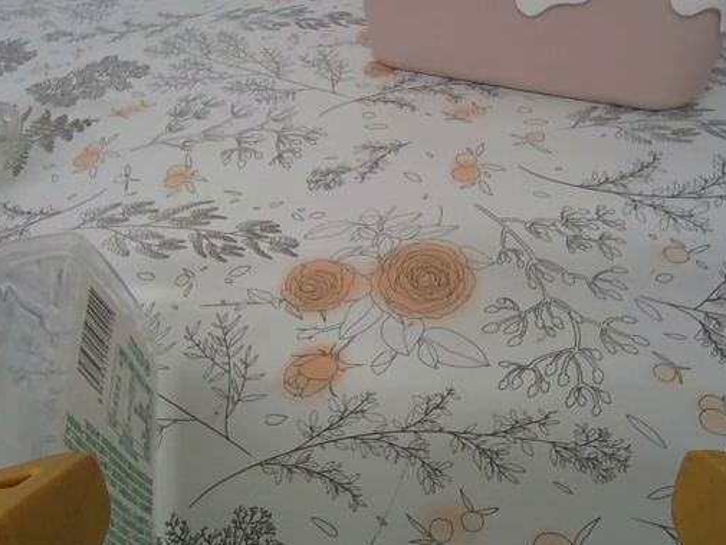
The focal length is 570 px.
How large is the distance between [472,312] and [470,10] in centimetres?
15.5

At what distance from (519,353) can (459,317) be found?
0.025 metres

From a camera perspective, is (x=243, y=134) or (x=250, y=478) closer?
(x=250, y=478)

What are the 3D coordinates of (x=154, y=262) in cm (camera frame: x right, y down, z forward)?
(-8.7, -0.4, 24.1)

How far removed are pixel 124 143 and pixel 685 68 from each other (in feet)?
0.911

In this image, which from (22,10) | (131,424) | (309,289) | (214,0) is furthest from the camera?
(22,10)

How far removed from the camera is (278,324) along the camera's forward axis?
8.34 inches

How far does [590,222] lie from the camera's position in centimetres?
22.7

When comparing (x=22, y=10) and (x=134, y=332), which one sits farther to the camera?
(x=22, y=10)

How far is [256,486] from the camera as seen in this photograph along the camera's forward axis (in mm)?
172

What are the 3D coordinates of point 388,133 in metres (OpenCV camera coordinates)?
(0.013, -0.070, 0.283)

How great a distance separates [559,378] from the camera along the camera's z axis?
0.600ft

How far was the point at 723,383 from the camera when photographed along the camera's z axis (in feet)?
0.572

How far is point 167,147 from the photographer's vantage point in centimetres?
29.6

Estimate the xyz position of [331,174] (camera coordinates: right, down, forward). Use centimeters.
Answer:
(-1.5, -4.6, 26.7)

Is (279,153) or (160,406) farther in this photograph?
(279,153)

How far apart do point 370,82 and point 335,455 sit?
0.216 metres

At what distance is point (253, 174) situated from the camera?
0.897ft

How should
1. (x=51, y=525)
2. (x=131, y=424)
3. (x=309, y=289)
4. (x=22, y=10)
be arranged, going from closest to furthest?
(x=51, y=525)
(x=131, y=424)
(x=309, y=289)
(x=22, y=10)

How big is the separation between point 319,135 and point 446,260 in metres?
0.107

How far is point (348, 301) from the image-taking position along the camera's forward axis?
21.5 centimetres

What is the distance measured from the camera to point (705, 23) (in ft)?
0.754

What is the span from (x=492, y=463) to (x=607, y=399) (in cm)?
4.3
